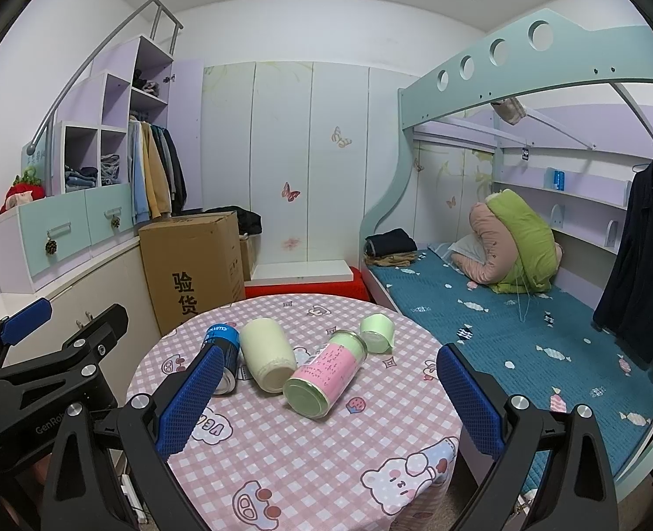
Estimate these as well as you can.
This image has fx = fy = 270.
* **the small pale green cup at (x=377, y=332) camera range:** 440mm
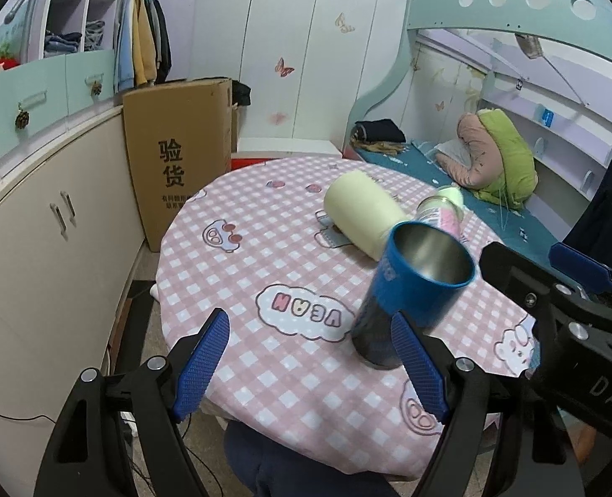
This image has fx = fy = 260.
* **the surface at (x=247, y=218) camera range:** 355mm
